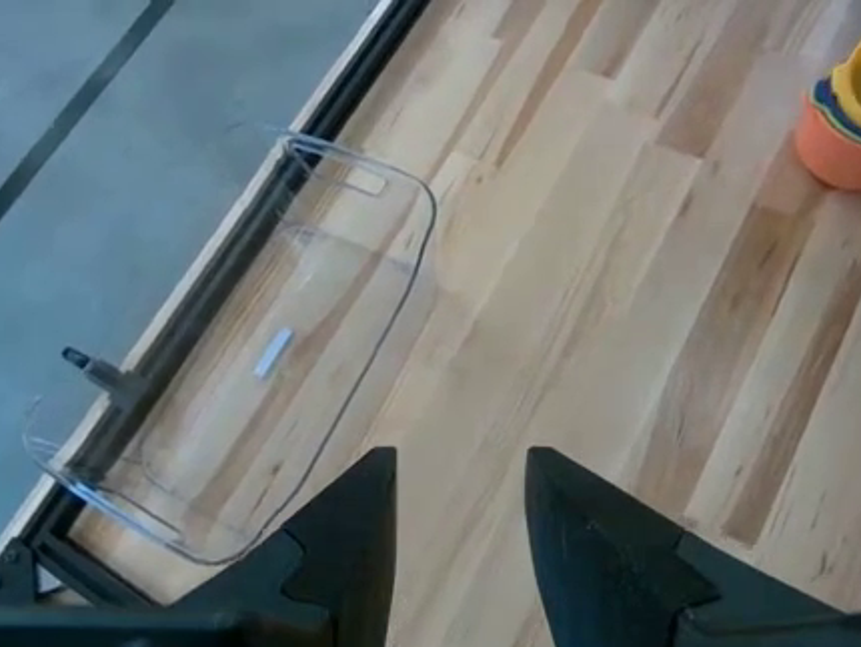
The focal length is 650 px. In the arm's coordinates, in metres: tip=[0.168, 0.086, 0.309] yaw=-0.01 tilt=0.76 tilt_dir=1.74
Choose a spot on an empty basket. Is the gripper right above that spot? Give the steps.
Empty basket: at (257, 361)
Going straight down, the gripper lands at: (519, 592)
Error right in the picture: about -0.182 m
Error up in the picture: about 0.166 m
Picture right, in the arm's axes = (cos(yaw), sin(yaw)) = (cos(-0.01), sin(-0.01)) = (1.000, -0.010)
Picture up, in the arm's axes = (-sin(yaw), cos(yaw)) = (0.010, 1.000)
Move = error right * picture right + error up * picture up = -0.182 * (1.000, -0.010) + 0.166 * (0.010, 1.000) = (-0.180, 0.168) m
New position = tip + move = (0.168, 0.086) + (-0.180, 0.168) = (-0.012, 0.254) m
Distance to move = sqrt((-0.180)^2 + 0.168^2) = 0.246 m
Lined up (within 0.02 m)? 0.246 >= 0.02, so no
